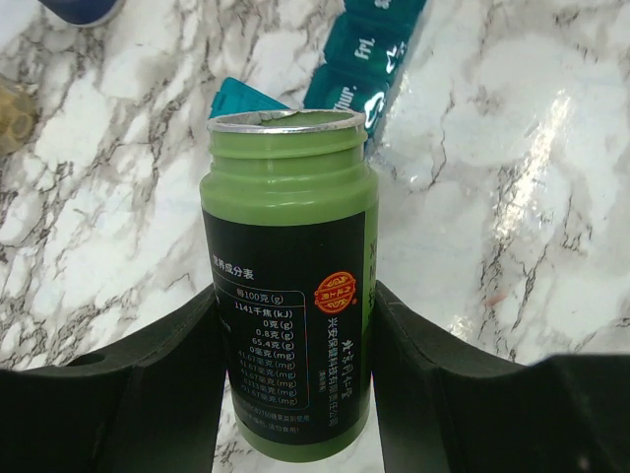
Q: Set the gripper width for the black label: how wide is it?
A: 39 millimeters
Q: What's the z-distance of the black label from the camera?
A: 95 millimeters
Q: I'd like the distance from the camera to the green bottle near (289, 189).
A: 90 millimeters
